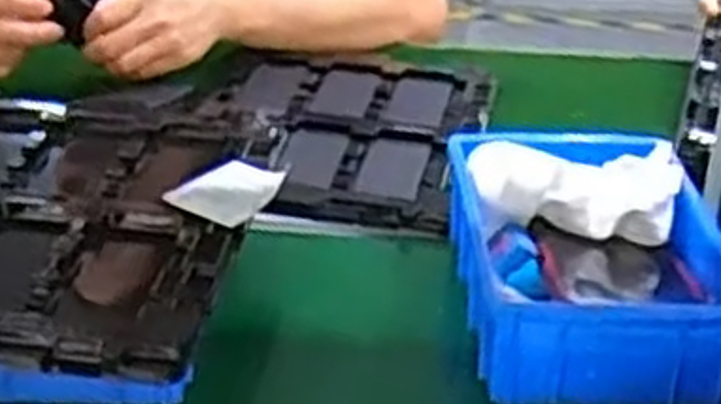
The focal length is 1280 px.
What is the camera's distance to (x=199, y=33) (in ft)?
3.29

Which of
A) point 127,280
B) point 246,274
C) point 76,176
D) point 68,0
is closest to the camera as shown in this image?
point 127,280

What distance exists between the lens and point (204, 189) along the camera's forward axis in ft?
2.31

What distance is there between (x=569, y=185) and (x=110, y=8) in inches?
15.80

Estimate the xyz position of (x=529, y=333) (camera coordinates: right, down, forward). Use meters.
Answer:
(0.083, 0.065, 0.647)

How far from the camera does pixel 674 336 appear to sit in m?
0.65

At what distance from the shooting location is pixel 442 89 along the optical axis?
1.04 m

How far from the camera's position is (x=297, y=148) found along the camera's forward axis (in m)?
0.92

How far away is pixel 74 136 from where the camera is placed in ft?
2.54

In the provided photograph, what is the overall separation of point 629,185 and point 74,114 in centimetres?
34.1

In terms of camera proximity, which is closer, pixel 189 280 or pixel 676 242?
pixel 189 280

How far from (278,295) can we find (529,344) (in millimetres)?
229

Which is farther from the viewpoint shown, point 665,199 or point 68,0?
point 68,0

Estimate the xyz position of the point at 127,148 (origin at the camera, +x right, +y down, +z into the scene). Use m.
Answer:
(-0.139, -0.032, 0.762)

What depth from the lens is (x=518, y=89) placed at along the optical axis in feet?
3.42

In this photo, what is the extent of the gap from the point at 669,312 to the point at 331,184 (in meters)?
0.29

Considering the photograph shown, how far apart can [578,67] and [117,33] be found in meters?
0.37

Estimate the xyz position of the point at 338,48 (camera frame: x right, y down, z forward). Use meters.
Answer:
(-0.019, -0.133, 1.107)

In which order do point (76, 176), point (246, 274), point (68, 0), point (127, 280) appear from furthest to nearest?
point (68, 0) → point (246, 274) → point (76, 176) → point (127, 280)

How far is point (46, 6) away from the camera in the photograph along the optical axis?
95.8cm

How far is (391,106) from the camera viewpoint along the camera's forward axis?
39.34 inches

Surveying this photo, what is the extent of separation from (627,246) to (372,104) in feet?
0.98

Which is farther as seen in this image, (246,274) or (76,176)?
(246,274)
